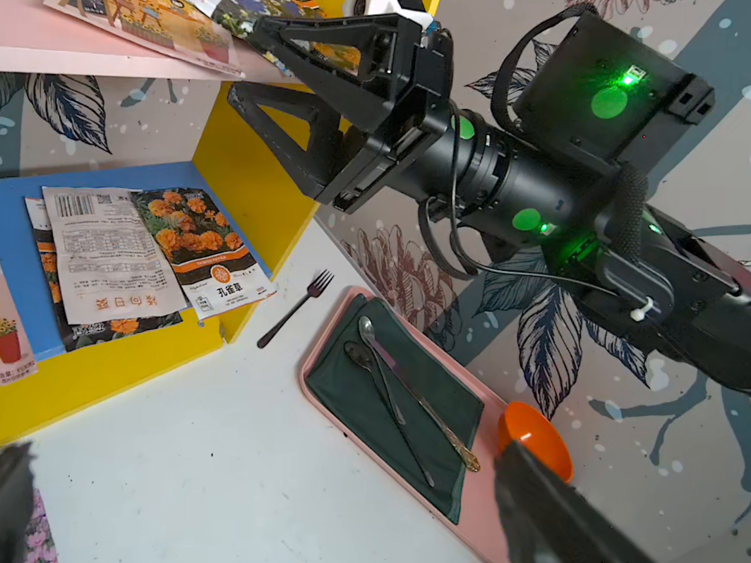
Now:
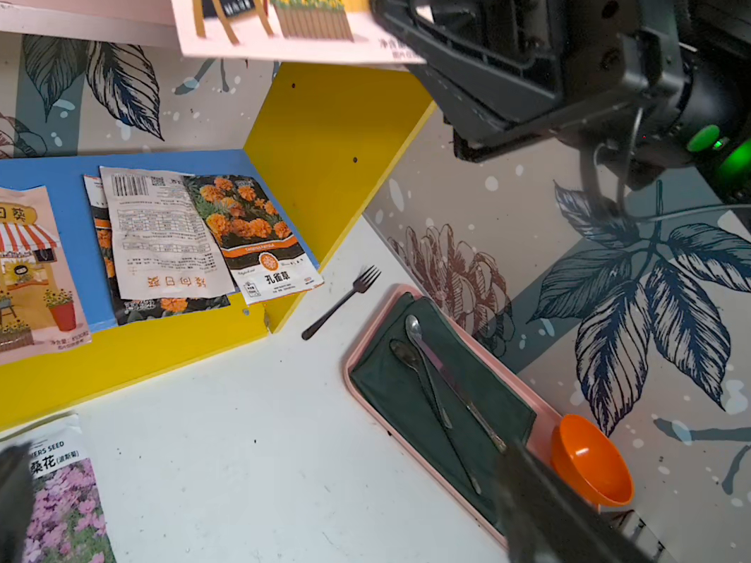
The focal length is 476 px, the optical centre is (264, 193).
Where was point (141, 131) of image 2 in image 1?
[87, 145]
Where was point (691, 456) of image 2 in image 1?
[622, 432]
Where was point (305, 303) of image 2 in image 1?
[260, 312]
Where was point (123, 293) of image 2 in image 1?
[71, 317]
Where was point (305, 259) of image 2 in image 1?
[257, 269]
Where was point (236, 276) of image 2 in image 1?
[187, 291]
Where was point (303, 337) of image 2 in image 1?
[259, 345]
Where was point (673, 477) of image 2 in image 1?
[607, 454]
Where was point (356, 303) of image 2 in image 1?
[310, 307]
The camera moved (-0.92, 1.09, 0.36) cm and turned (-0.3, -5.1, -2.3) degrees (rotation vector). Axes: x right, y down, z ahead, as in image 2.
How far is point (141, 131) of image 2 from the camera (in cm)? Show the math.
Same point in image 1: (87, 145)
Lens distortion: small
Corrected for the turn = (87, 145) rotated by (0.3, 5.1, 2.3) degrees = (136, 138)
Shift in y = 138 − 131 = 7 px, too small to triangulate
Estimated depth ≈ 76.5 cm
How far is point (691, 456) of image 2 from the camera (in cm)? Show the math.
Same point in image 1: (622, 432)
Lens distortion: small, but non-square pixels can throw off triangulation
Estimated depth ≈ 64.6 cm
